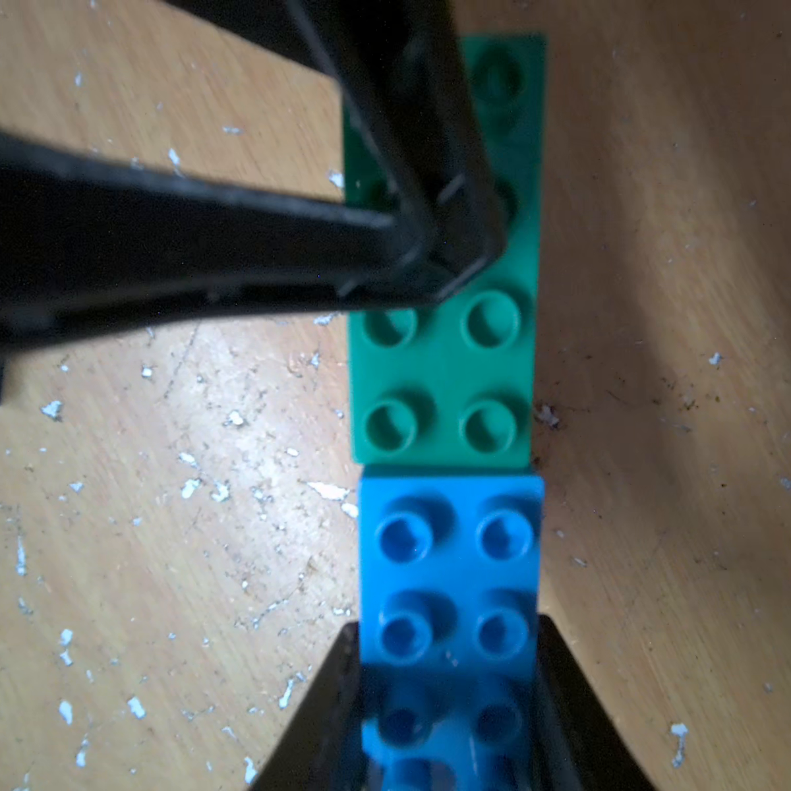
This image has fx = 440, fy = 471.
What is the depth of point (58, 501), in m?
0.166
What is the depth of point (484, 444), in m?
0.071
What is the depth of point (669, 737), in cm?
15.9
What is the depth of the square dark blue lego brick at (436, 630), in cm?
7.0
